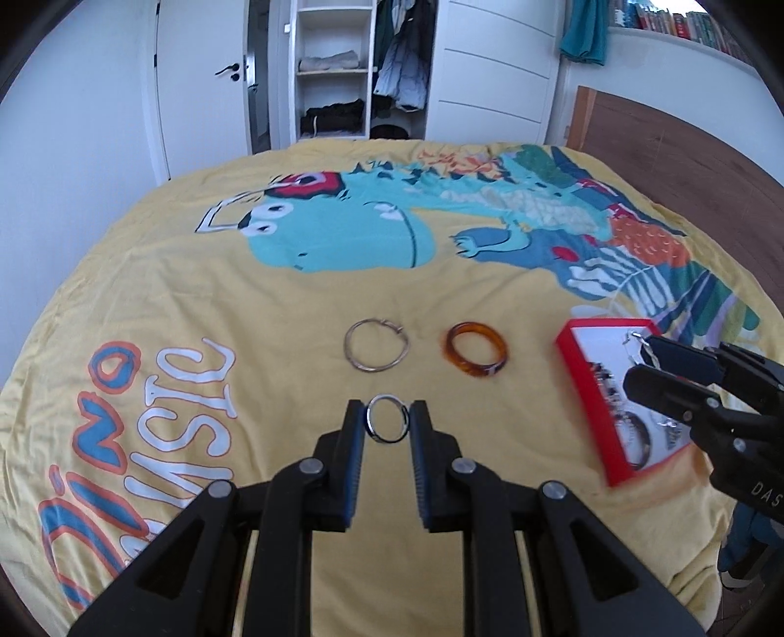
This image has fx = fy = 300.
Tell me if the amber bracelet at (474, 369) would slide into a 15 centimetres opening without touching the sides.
yes
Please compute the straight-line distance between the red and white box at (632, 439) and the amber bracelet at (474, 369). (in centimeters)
I'd say 22.3 centimetres.
